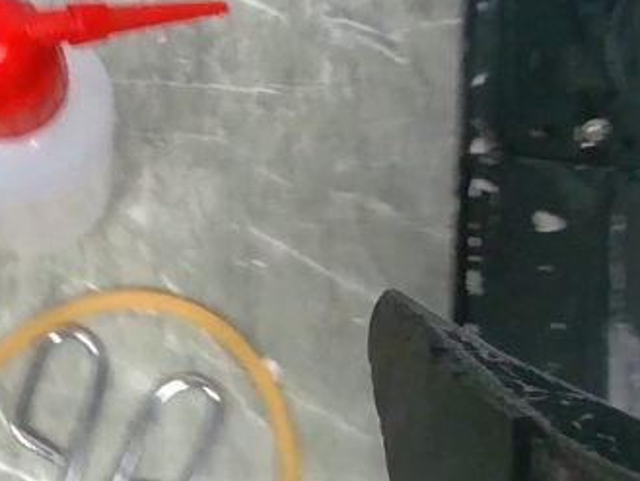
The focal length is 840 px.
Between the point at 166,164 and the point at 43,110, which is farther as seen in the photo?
the point at 166,164

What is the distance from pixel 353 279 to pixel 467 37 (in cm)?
12.2

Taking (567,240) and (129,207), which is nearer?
(129,207)

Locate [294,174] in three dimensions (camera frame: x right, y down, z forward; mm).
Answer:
(-12, -28, 353)

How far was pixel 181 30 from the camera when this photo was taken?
0.352 metres

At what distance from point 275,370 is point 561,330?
12.0 cm

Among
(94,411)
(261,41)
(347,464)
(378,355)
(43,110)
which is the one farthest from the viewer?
(261,41)

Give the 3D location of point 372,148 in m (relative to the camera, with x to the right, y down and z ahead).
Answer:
(0.021, -0.039, 0.363)

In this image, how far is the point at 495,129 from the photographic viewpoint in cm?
37.4

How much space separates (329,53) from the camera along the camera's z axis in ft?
1.203

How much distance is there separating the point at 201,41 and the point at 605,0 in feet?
0.560

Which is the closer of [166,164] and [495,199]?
[166,164]

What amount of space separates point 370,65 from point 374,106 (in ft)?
0.061

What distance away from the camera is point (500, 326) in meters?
0.361

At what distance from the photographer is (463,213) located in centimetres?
36.9

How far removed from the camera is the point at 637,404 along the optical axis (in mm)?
364

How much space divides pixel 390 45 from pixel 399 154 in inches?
1.95

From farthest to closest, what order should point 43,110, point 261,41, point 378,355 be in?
point 261,41 > point 43,110 > point 378,355

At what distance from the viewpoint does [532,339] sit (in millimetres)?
363

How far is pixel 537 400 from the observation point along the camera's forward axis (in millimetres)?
102

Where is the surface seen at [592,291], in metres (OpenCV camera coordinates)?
(0.110, 0.020, 0.371)

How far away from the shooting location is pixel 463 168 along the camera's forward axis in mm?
372
